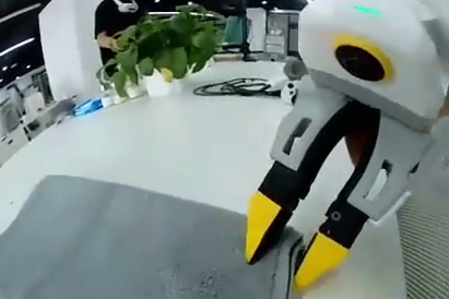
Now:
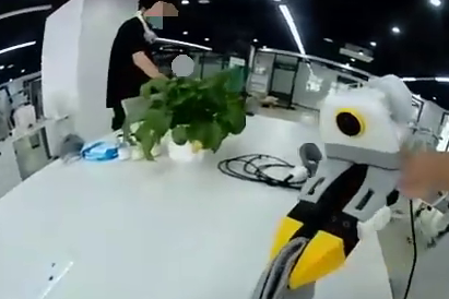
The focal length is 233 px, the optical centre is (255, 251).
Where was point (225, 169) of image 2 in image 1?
[200, 92]
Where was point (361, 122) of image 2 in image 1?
moved
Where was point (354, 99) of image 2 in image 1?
moved
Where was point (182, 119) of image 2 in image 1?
[150, 53]
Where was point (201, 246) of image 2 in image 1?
[138, 143]
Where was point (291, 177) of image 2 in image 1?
[268, 87]
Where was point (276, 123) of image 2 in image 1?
[280, 65]
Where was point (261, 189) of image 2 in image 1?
[231, 99]
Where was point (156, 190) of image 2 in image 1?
[123, 117]
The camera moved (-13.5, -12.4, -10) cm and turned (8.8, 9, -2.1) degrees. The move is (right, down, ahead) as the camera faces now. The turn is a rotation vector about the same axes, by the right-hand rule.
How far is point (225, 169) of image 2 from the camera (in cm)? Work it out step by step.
In image 1: (200, 92)
Lens distortion: too large to triangulate
Estimated depth: about 65.8 cm
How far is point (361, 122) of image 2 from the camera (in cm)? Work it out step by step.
In image 1: it moved, so can't triangulate
Estimated depth: about 15.1 cm
